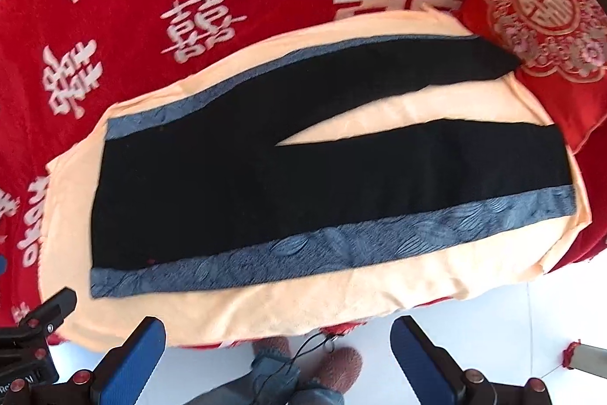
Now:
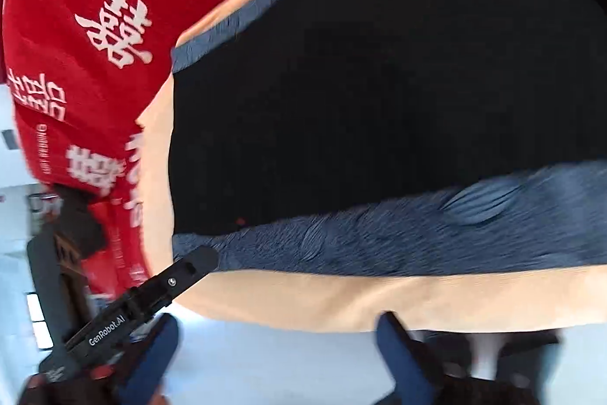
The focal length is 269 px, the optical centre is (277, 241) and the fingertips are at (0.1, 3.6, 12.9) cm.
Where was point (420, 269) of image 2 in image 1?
[261, 279]
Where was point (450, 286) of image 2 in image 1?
[279, 290]
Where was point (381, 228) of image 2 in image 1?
[242, 260]
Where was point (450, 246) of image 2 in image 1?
[277, 266]
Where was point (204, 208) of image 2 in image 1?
[122, 250]
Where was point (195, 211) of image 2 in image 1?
[114, 252]
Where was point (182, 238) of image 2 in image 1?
[101, 271]
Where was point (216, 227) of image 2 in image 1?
[130, 264]
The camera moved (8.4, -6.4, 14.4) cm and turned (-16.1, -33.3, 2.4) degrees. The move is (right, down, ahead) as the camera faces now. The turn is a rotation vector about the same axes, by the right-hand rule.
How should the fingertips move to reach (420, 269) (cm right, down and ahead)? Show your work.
In image 1: (261, 279)
Lens distortion: noticeable, but triangulation still works here
Corrected for the turn = (261, 279) rotated by (16.1, 33.3, -2.4) degrees = (433, 197)
Shift in y = 197 − 269 = -72 px
Pixels from centre = 197 − 241 = -44 px
Depth = (focal length × move down − pixels from centre × move ahead) ÷ shift = (269 × (-6.4) − (-44) × 14.4) ÷ (-72) = (-1721.6 − (-633.6)) ÷ (-72) = -1088 ÷ (-72) = 15.1 cm
Right of the camera ≈ 9.0 cm
Down from the camera ≈ 1.7 cm
From the fingertips = (right, down, depth) − fingertips = (9.0, 1.7, 15.1) − (0.1, 3.6, 12.9) = (8.9, -1.9, 2.2) cm
Would the fingertips close on that exact spot? no
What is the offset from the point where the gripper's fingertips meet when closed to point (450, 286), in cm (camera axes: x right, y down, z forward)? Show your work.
In image 1: (279, 290)
Lens distortion: too large to triangulate
Estimated depth ≈ 14.5 cm
Right of the camera ≈ 11.1 cm
Down from the camera ≈ 2.9 cm
From the fingertips = (right, down, depth) − fingertips = (11.1, 2.9, 14.5) − (0.1, 3.6, 12.9) = (11.0, -0.7, 1.6) cm
Would the fingertips close on that exact spot? no
